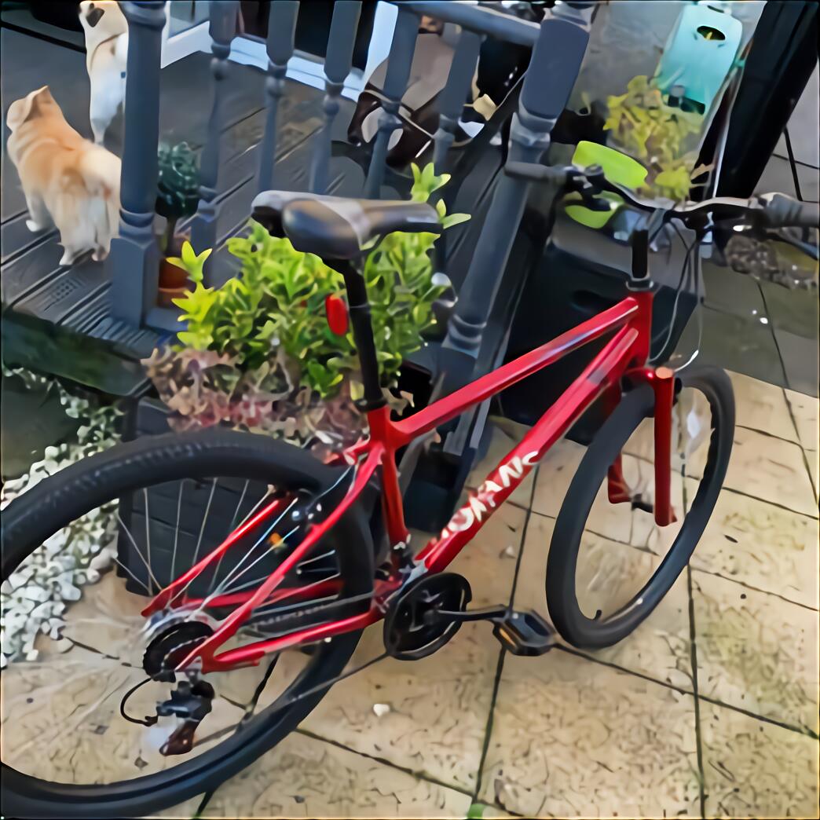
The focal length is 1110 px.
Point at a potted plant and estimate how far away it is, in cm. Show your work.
Pixel: (286, 346)
Edges: (122, 510), (463, 215)
Span in the image = √((463 - 122)² + (510 - 215)²) = 451 px
Real span ≈ 85.2 cm
Depth = focal length × real span / span in the image = 1110 × 85.2 / 451 = 209.7 cm
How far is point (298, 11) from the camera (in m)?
2.00
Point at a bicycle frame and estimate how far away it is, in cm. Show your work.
Pixel: (474, 507)
Edges: (180, 668), (647, 352)
Span in the image = √((647 - 180)² + (668 - 352)²) = 564 px
Real span ≈ 107.6 cm
Depth = focal length × real span / span in the image = 1110 × 107.6 / 564 = 211.8 cm
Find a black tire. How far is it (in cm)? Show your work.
Pixel: (585, 499)
Edges: (565, 639), (708, 367)
Span in the image = √((708 - 565)² + (639 - 367)²) = 307 px
Real span ≈ 64.4 cm
Depth = focal length × real span / span in the image = 1110 × 64.4 / 307 = 232.8 cm
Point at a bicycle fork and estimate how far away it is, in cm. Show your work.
Pixel: (660, 449)
Edges: (656, 523), (660, 367)
Span in the image = √((660 - 656)² + (523 - 367)²) = 156 px
Real span ≈ 32.4 cm
Depth = focal length × real span / span in the image = 1110 × 32.4 / 156 = 230.5 cm
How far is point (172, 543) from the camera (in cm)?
222.8
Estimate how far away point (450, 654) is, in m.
2.39
